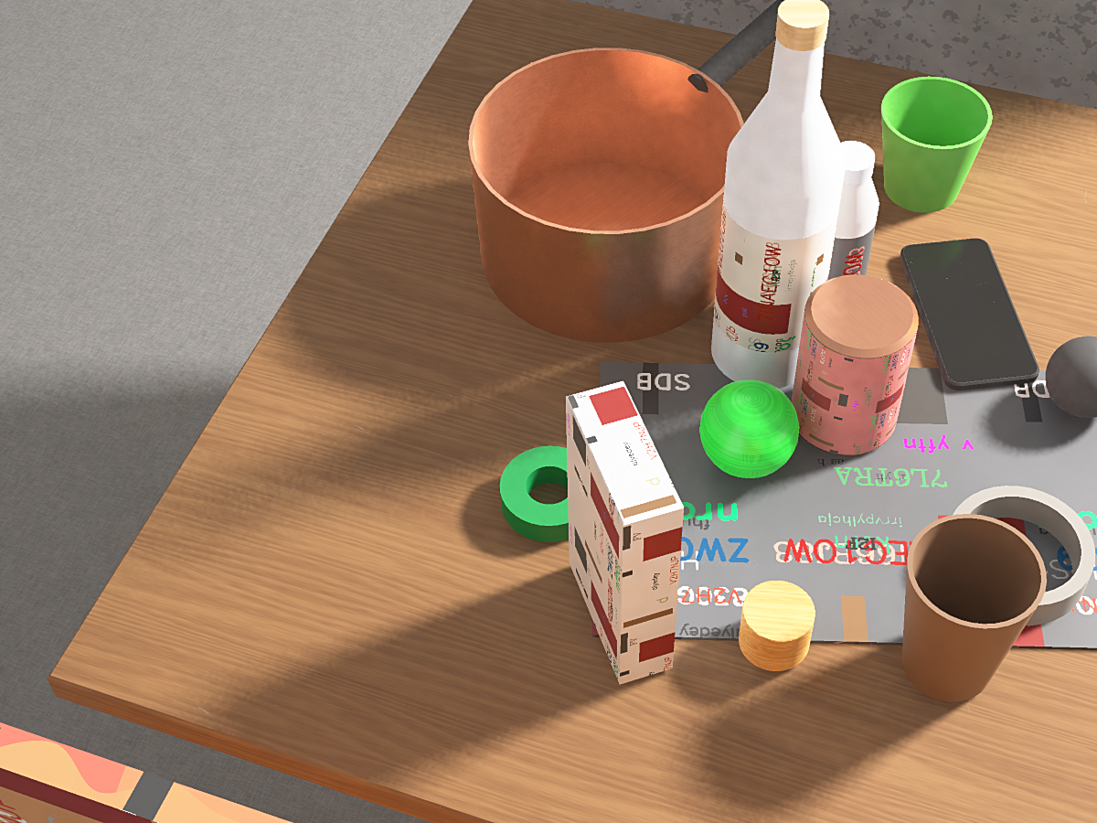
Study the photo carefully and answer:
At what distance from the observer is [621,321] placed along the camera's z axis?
120.2cm

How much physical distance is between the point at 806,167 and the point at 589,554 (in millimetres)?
276

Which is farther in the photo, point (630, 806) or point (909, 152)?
point (909, 152)

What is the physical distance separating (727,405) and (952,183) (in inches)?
12.26

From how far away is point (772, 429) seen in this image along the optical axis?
1089mm

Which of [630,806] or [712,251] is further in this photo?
[712,251]

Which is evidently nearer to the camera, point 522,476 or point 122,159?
point 522,476

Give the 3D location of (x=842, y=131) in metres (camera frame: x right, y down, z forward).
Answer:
(0.242, -0.230, 1.362)

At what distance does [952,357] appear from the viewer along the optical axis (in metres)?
1.190

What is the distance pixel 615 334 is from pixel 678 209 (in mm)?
145

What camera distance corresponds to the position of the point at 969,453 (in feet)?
3.758

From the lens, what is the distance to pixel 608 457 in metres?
0.931

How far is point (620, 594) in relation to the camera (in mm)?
960

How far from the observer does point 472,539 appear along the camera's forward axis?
1.112 metres

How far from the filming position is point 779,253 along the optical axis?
107.9 centimetres

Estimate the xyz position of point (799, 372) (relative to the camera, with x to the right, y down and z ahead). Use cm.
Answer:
(17.0, -2.6, 112.0)

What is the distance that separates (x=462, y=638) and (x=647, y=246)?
29.9cm
